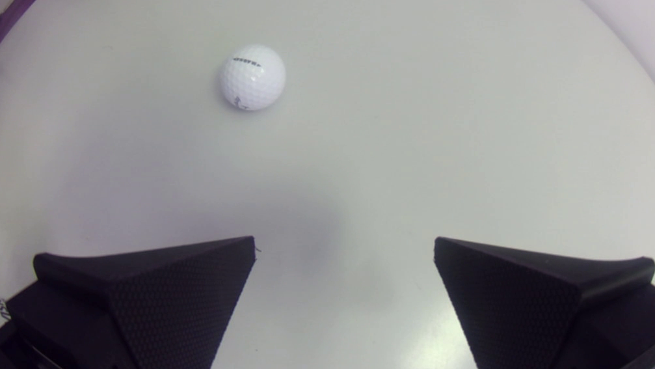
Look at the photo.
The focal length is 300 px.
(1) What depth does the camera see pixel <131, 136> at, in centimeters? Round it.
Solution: 19 centimeters
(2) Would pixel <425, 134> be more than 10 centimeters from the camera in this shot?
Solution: yep
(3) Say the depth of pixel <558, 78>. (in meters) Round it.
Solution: 0.22 meters
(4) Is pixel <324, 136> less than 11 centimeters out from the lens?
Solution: nope
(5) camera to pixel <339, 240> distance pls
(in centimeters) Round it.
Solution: 18 centimeters
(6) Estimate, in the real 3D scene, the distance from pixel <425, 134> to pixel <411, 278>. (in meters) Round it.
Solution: 0.10 meters
